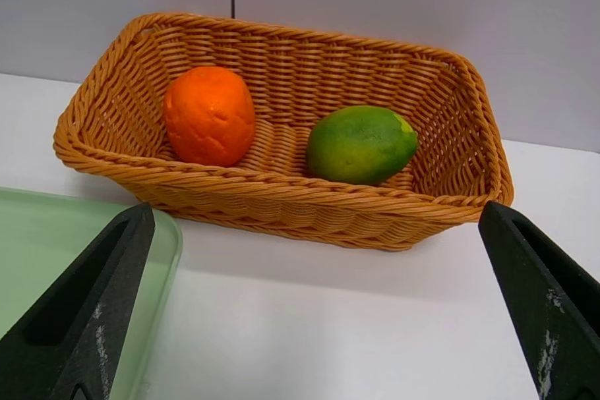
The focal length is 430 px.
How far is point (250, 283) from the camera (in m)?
0.323
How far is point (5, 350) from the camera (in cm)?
7.2
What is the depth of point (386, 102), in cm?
39.9
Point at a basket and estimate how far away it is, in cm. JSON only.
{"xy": [311, 72], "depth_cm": 39.0}
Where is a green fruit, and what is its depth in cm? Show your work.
Location: (364, 141)
Opposite edges: (309, 137), (415, 152)
Size in the image = √((415 - 309)² + (152 - 137)²) = 107 px
True size ≈ 8.2 cm
Distance from the camera = focal length × true size / size in the image = 430 × 8.2 / 107 = 33.0 cm
